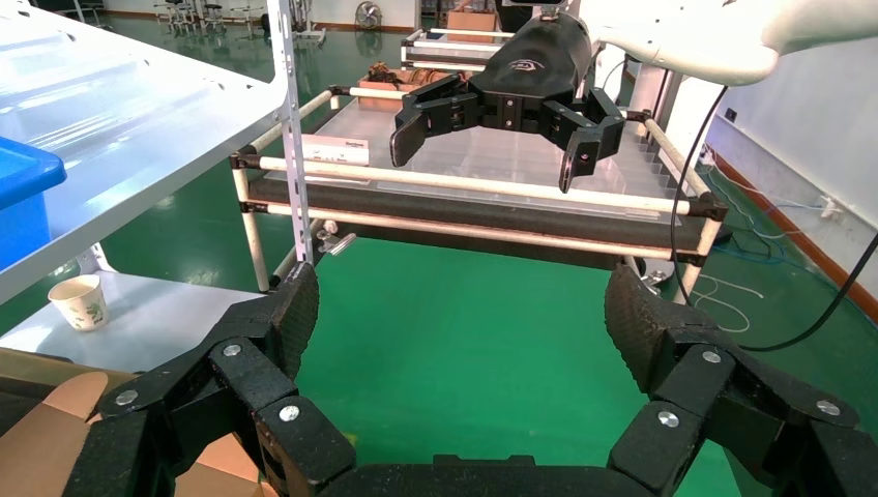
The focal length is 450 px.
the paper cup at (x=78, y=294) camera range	0.77 m
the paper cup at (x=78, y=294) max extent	0.09 m
